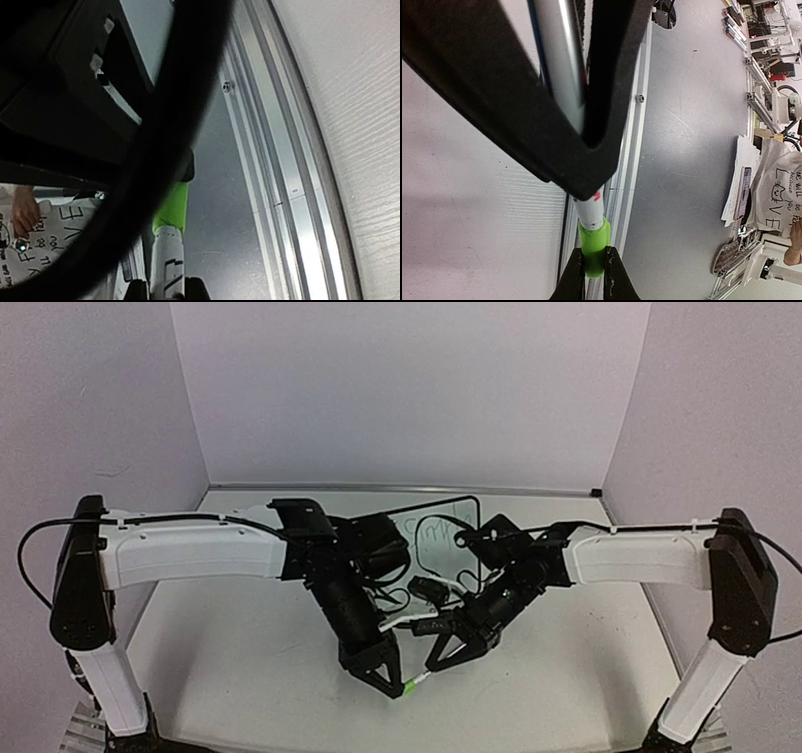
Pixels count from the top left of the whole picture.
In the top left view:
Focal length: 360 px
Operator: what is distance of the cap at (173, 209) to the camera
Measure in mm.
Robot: 123
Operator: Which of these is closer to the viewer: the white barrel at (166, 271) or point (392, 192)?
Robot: white barrel at (166, 271)
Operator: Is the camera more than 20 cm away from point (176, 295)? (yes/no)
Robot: No
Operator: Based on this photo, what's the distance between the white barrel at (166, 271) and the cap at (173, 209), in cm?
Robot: 2.8
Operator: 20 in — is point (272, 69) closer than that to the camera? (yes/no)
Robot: Yes
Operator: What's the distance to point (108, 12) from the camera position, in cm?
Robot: 10.3
